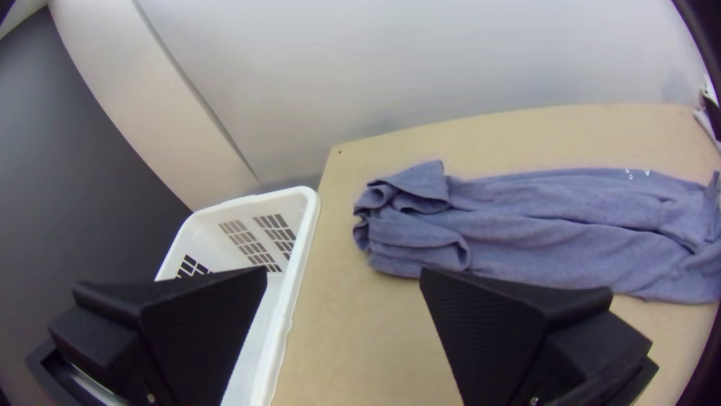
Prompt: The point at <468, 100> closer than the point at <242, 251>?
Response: Yes.

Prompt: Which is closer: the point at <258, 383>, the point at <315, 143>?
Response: The point at <258, 383>.

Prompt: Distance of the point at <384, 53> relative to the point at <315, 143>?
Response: Approximately 308 millimeters.

